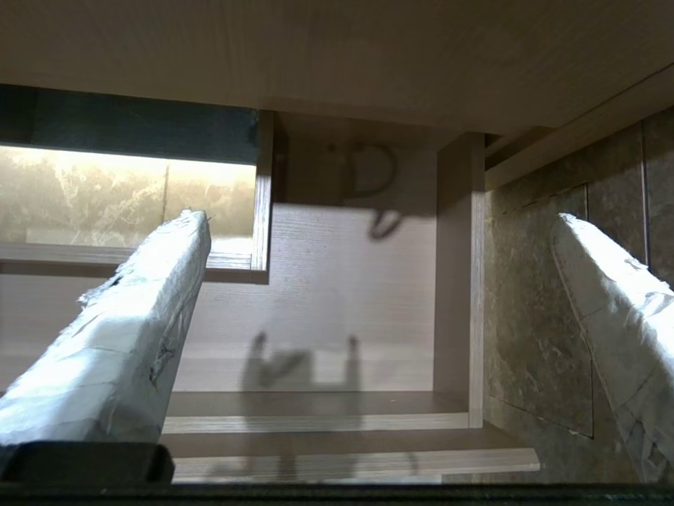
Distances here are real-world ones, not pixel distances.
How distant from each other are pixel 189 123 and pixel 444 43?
37.5 centimetres

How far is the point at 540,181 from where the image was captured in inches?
21.96

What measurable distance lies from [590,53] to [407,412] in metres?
0.376

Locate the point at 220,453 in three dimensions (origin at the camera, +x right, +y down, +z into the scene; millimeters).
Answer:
(-102, 176, 397)

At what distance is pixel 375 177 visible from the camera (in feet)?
1.976

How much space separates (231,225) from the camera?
57.3cm

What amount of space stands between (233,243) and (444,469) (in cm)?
34.9

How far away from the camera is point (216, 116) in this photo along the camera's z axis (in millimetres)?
576

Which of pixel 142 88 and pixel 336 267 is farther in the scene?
pixel 336 267

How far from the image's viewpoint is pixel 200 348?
21.35 inches

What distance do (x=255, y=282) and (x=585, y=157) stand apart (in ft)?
1.329

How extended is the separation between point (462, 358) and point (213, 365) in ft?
0.967

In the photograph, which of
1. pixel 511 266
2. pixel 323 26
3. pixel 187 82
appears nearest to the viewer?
pixel 323 26

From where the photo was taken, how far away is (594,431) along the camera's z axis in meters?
0.447

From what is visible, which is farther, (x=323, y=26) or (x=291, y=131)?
(x=291, y=131)

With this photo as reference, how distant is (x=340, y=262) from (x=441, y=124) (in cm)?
22.4

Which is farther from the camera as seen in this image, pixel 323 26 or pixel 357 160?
pixel 357 160

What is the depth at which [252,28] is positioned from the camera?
28.5 centimetres

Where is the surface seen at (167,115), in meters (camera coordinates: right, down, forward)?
(-0.210, -0.171, 0.562)

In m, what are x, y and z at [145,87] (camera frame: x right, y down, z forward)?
(-0.158, -0.137, 0.374)

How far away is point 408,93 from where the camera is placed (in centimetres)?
36.8

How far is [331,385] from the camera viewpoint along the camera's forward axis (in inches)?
22.26

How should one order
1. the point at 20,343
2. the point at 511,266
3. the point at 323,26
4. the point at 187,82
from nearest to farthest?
the point at 323,26 < the point at 187,82 < the point at 20,343 < the point at 511,266
